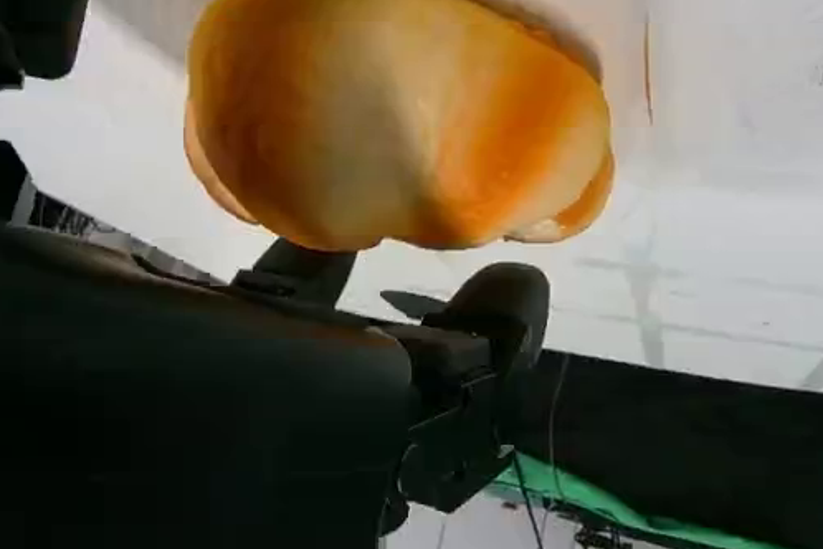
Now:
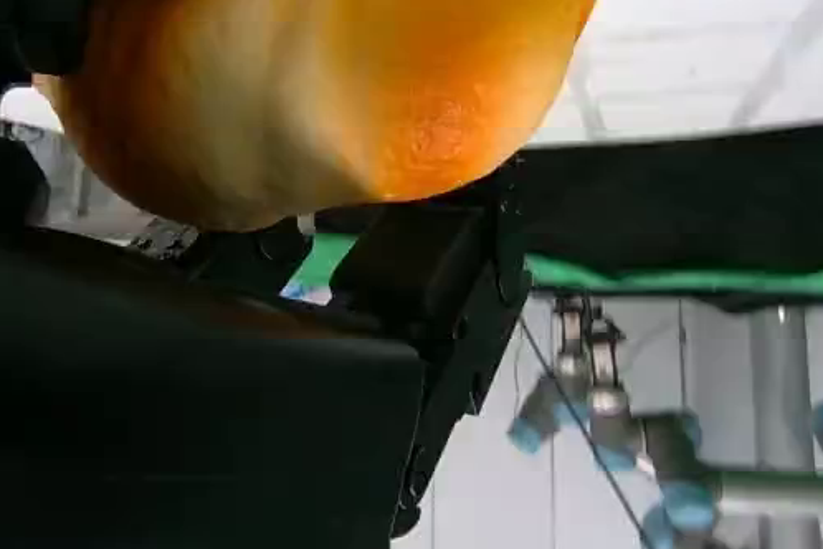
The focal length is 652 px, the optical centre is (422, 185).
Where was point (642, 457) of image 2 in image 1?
out of view
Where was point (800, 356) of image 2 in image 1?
out of view
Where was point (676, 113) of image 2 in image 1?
[743, 358]
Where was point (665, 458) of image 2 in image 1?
out of view
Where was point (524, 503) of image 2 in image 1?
out of view
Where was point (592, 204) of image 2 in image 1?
[638, 428]
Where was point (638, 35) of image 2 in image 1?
[713, 276]
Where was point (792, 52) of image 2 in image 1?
out of view
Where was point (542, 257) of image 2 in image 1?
[575, 474]
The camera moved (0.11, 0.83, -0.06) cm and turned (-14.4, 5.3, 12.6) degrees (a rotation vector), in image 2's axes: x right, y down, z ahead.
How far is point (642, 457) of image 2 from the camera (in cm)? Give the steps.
In image 1: out of view, so can't triangulate
Depth ≈ 114.2 cm
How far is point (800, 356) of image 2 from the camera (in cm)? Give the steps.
In image 1: out of view, so can't triangulate
Depth ≈ 141.8 cm
